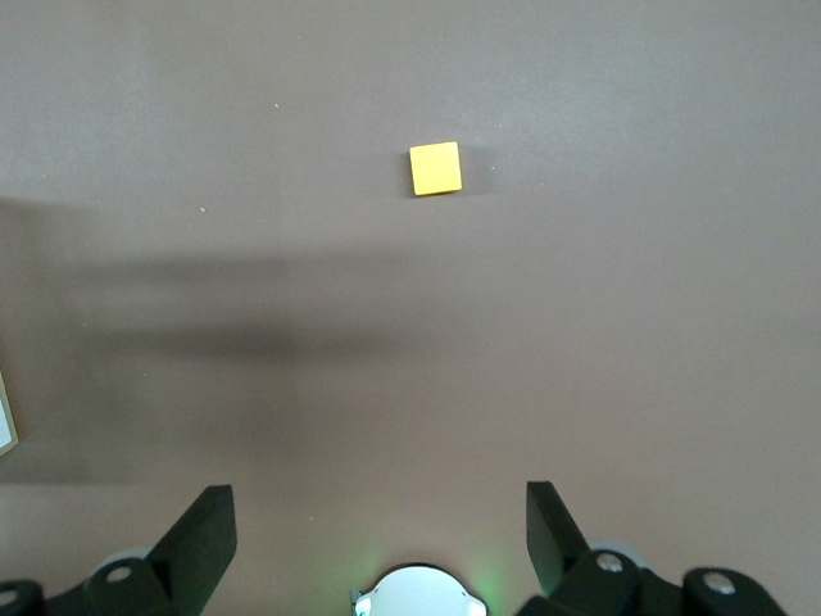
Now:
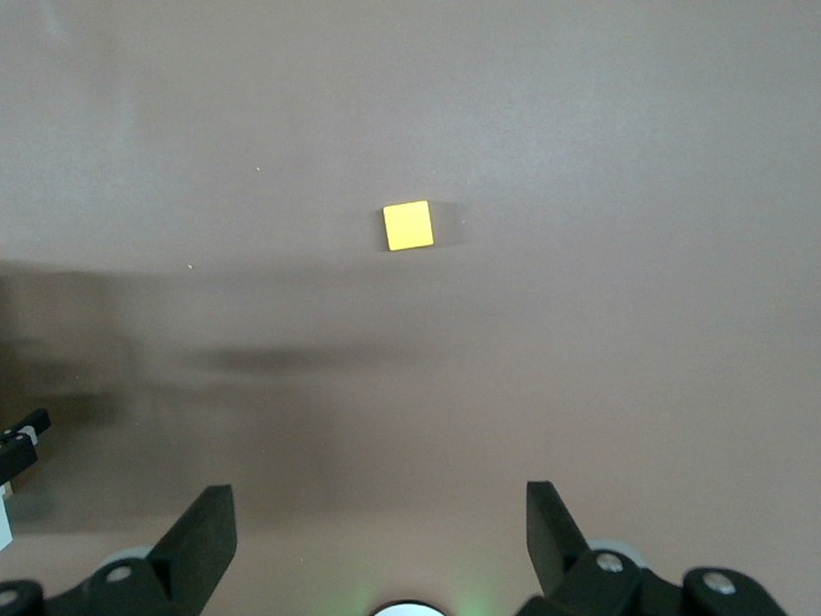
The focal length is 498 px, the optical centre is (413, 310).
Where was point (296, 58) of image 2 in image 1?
out of view
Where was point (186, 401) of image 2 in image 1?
[196, 352]
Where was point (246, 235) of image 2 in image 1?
[263, 177]
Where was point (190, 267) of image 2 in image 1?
[202, 210]
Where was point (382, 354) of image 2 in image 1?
[402, 308]
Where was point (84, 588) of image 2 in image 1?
on the gripper
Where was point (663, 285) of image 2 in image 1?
[702, 243]
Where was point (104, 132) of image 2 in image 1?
[113, 62]
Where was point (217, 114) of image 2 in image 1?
[234, 45]
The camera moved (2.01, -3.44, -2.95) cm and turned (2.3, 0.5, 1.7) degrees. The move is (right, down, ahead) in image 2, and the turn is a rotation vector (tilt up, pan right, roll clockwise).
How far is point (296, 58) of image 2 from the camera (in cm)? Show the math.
In image 1: out of view, so can't triangulate
Depth by eye ≈ 56.5 cm
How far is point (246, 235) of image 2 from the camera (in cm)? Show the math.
In image 1: (263, 177)
Lens distortion: small
Corrected for the turn = (263, 177) rotated by (-2.3, -0.5, -1.7) degrees = (256, 202)
Disparity in y = 202 − 235 = -33 px
Pixels from centre = 202 − 310 = -108 px
Depth = (focal length × move down − pixels from centre × move ahead) / disparity = (498 × (-3.44) − (-108) × (-2.95)) / (-33) = (-1713.12 − 318.6) / (-33) = -2031.72 / (-33) = 61.6 cm
